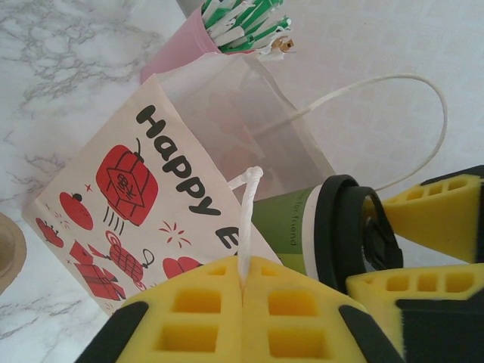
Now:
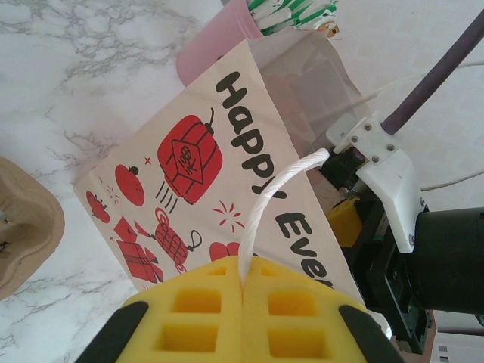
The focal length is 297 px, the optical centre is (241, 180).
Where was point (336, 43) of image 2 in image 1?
[297, 52]
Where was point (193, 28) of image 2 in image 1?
[157, 43]
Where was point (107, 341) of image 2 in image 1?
on the gripper
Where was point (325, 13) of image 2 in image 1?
[278, 29]
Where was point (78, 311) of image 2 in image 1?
[46, 334]
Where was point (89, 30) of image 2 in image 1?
[48, 51]
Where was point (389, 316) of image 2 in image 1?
hidden
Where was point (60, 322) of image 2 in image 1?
[27, 347]
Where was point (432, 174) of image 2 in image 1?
[394, 173]
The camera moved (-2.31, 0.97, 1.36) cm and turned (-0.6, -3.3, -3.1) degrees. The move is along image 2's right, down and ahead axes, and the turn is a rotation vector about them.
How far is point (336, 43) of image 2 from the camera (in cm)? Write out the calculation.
In image 1: (297, 52)
Lens distortion: small
Corrected for the turn = (297, 52) rotated by (0.6, 3.3, 3.1) degrees = (322, 50)
Shift in x = 322 - 336 = -14 px
Pixels from centre = 322 - 241 = 81 px
Depth = (focal length * move right - pixels from centre * move ahead) / shift = (297 * (-2.31) - 81 * 1.36) / (-14) = (-686.07 - 110.16) / (-14) = -796.23 / (-14) = 56.9 cm
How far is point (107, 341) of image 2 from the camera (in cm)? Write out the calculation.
In image 1: it moves with the camera, so can't triangulate
Depth ≈ 5.2 cm
